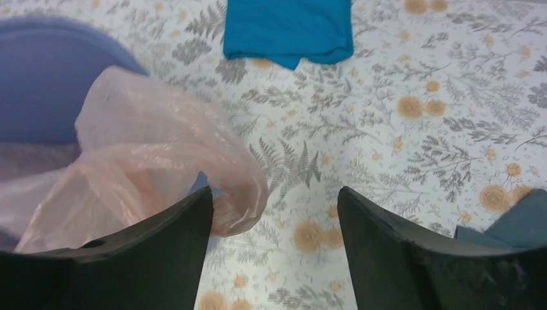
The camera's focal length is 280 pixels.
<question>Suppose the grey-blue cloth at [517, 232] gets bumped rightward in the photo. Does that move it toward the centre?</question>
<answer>no</answer>
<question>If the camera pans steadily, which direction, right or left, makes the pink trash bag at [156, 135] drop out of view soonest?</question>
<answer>right</answer>
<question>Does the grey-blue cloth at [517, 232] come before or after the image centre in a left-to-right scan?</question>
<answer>after</answer>
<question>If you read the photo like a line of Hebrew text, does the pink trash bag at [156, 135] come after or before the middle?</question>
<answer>after</answer>
